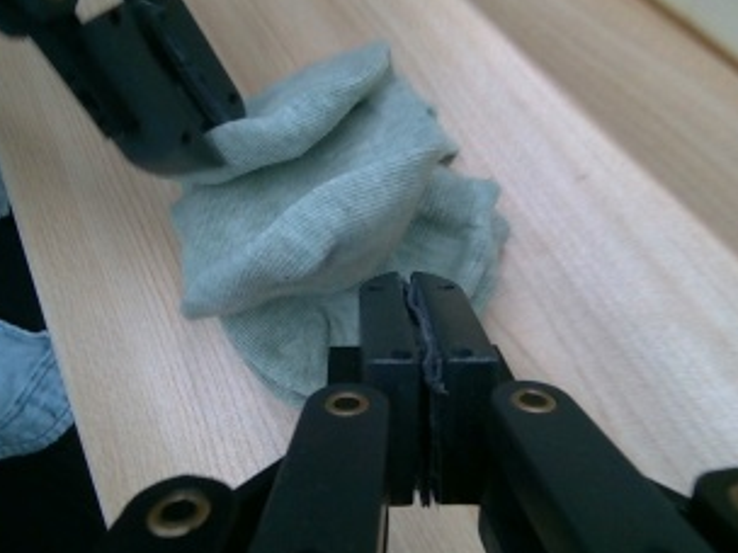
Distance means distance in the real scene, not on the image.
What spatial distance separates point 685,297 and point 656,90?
0.068m

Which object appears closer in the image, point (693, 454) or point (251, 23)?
point (693, 454)

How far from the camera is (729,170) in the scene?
14.9cm

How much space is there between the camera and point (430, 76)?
17.8cm

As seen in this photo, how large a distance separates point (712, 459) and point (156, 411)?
5.56 inches

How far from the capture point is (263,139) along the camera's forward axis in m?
0.118

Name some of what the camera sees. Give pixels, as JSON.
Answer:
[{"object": "cloth", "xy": [333, 217]}]

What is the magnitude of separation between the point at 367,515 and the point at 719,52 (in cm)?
18.2

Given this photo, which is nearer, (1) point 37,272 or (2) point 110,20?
(2) point 110,20

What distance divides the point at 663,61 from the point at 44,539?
0.958ft

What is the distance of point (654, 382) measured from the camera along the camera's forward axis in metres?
0.131

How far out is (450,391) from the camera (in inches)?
2.58

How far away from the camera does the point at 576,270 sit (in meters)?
0.145

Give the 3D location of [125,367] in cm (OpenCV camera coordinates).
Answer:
(-7.2, 2.7, 15.4)

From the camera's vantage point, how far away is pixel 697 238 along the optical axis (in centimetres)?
14.3

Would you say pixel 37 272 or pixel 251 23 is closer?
pixel 37 272

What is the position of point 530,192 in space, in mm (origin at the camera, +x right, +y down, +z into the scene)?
(47, -25, 156)

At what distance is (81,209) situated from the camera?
180 mm
